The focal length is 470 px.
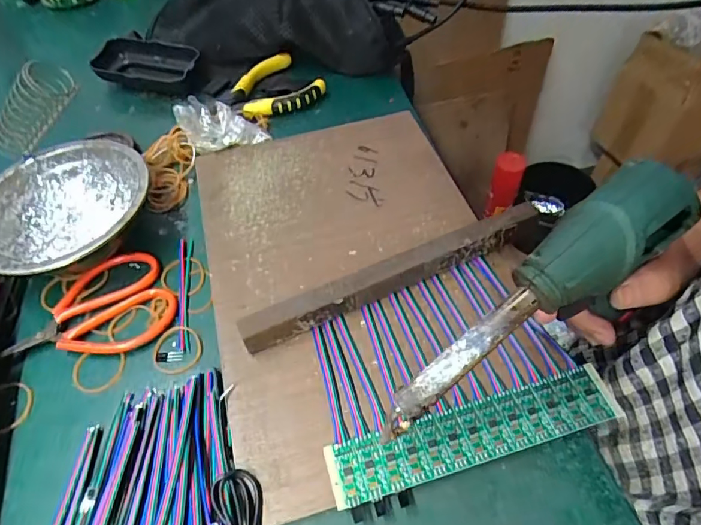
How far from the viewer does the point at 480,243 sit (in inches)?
12.32

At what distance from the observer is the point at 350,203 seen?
0.367m

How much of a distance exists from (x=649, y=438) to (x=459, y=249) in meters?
0.149

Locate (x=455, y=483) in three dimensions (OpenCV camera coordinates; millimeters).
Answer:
(56, 119, 249)

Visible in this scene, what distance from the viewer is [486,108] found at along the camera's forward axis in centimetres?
93.4

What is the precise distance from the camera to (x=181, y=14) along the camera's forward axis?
49.7cm

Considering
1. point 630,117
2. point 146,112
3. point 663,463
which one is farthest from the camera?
point 630,117

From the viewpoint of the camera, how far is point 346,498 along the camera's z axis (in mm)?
240

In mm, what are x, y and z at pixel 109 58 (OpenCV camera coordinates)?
(-265, -225, 513)

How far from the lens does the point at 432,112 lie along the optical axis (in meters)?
0.874

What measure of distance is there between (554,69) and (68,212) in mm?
814

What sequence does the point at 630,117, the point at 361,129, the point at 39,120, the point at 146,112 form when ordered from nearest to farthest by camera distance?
the point at 39,120 → the point at 361,129 → the point at 146,112 → the point at 630,117

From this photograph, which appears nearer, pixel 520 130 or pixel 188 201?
pixel 188 201

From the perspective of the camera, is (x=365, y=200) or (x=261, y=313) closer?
(x=261, y=313)

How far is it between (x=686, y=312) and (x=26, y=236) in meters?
0.445

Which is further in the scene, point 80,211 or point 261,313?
point 80,211

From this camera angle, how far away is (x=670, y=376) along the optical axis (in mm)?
240

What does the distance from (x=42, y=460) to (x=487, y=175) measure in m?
0.961

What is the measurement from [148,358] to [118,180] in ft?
0.545

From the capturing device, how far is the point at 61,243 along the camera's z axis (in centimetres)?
36.1

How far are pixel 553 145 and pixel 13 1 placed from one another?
98.4cm

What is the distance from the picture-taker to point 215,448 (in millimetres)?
264

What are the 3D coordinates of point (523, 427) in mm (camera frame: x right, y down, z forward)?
(96, 91, 256)
